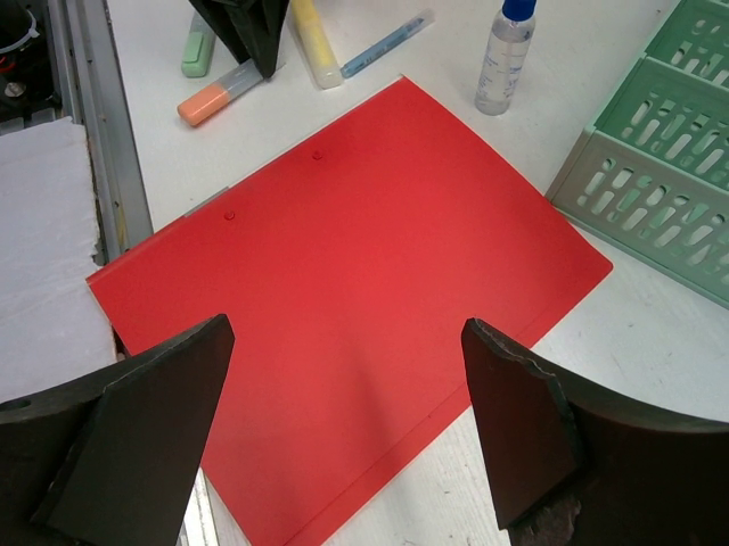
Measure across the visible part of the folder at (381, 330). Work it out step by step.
Real size: about 24.3 cm
Edges: (270, 163), (445, 426)
Apparent size = sqrt((445 - 270)^2 + (426 - 163)^2) = 316 px
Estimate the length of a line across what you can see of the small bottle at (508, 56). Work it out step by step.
Real size: about 3.0 cm
Edges: (487, 49), (522, 61)
Apparent size = sqrt((522 - 487)^2 + (61 - 49)^2) = 37 px
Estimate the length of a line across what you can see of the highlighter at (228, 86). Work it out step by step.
Real size: about 8.6 cm
Edges: (182, 119), (256, 68)
Apparent size = sqrt((256 - 182)^2 + (119 - 68)^2) = 90 px
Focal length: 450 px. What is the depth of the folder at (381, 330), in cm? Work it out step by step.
Depth = focal length * real size / apparent size = 450 * 24.3 / 316 = 34.6 cm
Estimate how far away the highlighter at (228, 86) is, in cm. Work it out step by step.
Depth = focal length * real size / apparent size = 450 * 8.6 / 90 = 43.0 cm
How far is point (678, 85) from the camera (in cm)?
30.5
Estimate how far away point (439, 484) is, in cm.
28.0
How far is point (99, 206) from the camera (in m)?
0.388
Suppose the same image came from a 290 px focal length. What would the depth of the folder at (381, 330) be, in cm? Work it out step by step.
Depth = focal length * real size / apparent size = 290 * 24.3 / 316 = 22.3 cm
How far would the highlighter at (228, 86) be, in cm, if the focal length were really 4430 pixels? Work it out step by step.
Depth = focal length * real size / apparent size = 4430 * 8.6 / 90 = 423.3 cm
